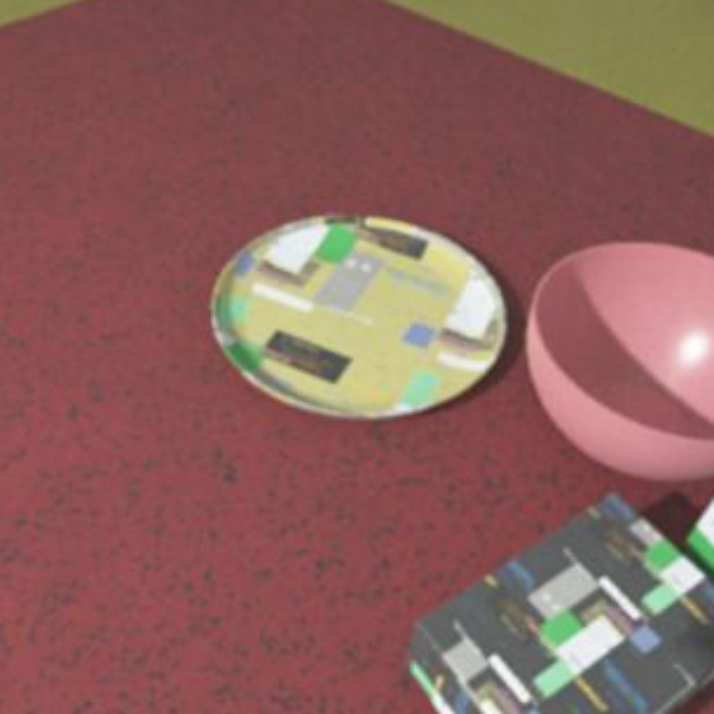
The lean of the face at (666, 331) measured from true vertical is 35 degrees.
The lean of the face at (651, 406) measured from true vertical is 89 degrees.
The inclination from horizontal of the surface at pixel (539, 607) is 0 degrees.
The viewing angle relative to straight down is 44 degrees.
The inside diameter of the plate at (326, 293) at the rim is 17 centimeters.
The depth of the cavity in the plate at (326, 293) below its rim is 1 centimeter.
